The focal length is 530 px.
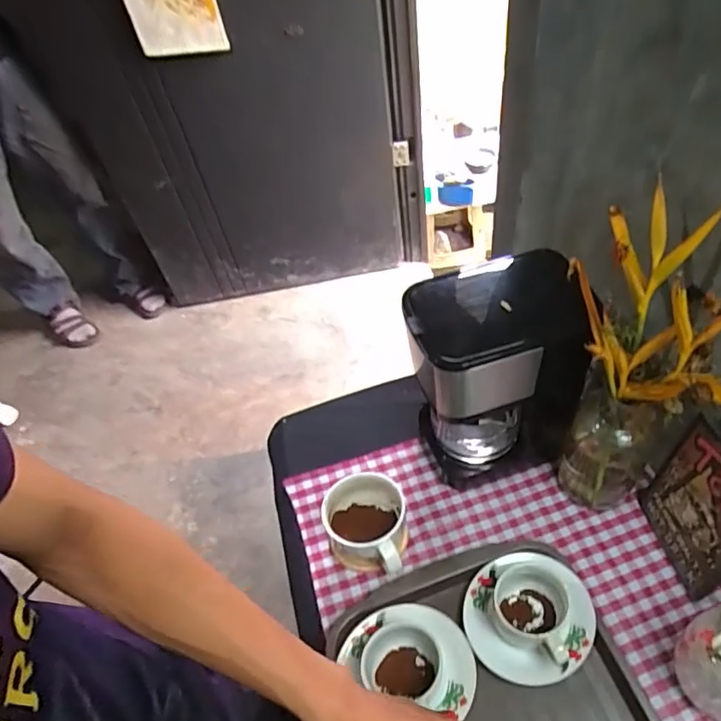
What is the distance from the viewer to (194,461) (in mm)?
1572

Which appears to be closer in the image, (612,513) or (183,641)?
(183,641)

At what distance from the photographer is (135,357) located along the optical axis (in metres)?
1.77

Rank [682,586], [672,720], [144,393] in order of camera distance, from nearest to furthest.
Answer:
[672,720] < [682,586] < [144,393]

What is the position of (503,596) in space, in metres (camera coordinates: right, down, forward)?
(0.164, 0.273, 0.552)

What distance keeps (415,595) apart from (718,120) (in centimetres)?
56.3

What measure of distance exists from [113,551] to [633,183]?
1.993ft

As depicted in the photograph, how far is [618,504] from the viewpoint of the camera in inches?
24.60

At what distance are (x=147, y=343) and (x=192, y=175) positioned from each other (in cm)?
56.8

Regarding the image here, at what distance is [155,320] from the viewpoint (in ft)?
6.18

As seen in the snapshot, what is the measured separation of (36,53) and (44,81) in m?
0.06

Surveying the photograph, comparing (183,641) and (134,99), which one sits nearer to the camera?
(183,641)

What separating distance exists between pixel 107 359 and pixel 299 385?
58.2 centimetres

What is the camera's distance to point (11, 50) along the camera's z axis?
4.393 ft

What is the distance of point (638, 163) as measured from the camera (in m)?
0.58

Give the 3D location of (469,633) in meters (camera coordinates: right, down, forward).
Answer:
(0.122, 0.308, 0.538)

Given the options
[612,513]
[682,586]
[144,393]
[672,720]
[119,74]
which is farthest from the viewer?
[144,393]

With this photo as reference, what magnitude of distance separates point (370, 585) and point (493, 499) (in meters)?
0.19

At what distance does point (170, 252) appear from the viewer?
1.73 meters

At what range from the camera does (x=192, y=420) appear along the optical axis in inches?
65.10

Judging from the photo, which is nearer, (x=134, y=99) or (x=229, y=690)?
(x=229, y=690)

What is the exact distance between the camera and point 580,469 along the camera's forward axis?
0.65 m

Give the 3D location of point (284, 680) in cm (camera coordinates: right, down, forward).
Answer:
(-5.3, 23.1, 36.0)
